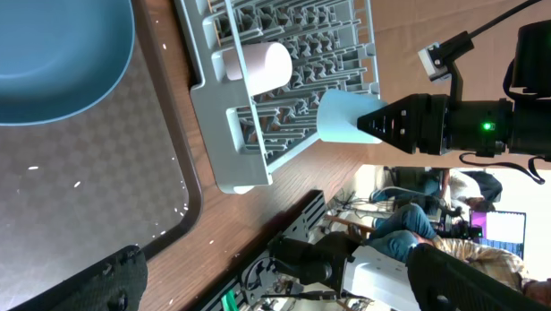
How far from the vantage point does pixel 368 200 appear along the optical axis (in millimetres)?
3281

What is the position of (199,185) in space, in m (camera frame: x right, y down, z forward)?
(-0.104, 0.042, 0.398)

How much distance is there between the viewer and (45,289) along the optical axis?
271mm

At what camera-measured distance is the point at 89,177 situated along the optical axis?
30.1 cm

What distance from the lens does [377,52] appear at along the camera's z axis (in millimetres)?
828

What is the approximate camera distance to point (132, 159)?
0.337 metres

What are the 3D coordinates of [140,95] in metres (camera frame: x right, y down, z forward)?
(-0.160, -0.071, 0.344)

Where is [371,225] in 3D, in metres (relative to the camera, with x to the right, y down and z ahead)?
(0.965, 0.702, 2.914)

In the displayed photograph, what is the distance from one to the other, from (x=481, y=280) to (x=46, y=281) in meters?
0.347

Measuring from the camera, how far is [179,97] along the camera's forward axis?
1.270 feet

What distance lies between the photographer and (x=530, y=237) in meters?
2.609

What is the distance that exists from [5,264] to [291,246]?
1.214 ft

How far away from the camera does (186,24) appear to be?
35.7cm

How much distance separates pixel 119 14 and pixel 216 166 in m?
0.221

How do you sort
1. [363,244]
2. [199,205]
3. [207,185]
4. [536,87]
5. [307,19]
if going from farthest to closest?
1. [307,19]
2. [363,244]
3. [207,185]
4. [199,205]
5. [536,87]

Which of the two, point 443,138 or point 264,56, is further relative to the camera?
point 264,56

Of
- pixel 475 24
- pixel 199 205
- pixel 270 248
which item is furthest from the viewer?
pixel 475 24

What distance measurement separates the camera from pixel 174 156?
1.252 feet

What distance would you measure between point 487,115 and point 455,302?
30.0cm

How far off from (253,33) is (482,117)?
284 millimetres

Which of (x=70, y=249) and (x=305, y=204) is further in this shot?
(x=305, y=204)

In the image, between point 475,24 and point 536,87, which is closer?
point 536,87

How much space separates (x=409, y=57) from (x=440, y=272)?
0.836 metres
